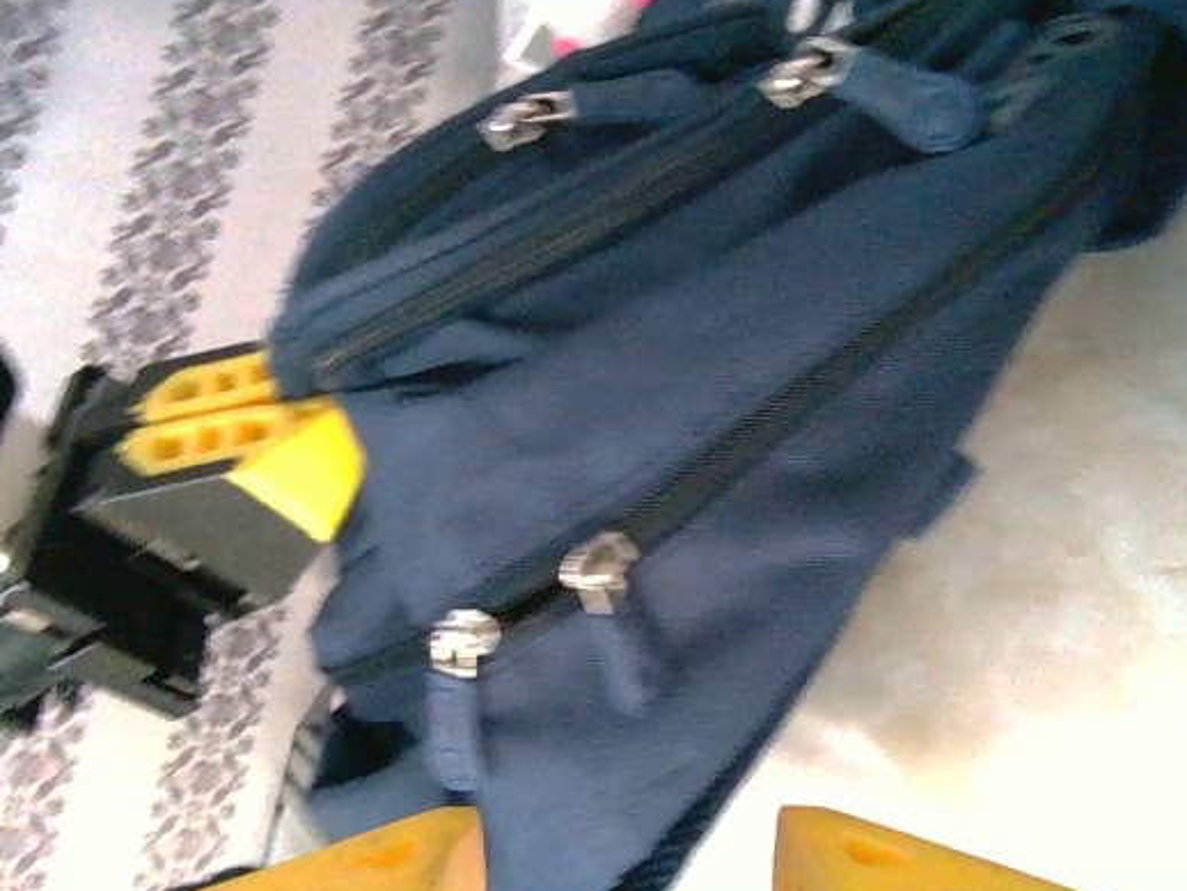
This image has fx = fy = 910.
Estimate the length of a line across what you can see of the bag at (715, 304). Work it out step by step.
Physical size ≈ 14.9 cm
Edge pixels: (461, 115), (961, 487)
Apparent size = √((961 - 461)² + (487 - 115)²) = 623 px
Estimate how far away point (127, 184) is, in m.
0.680
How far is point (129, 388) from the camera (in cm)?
26.4
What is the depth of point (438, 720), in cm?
19.5
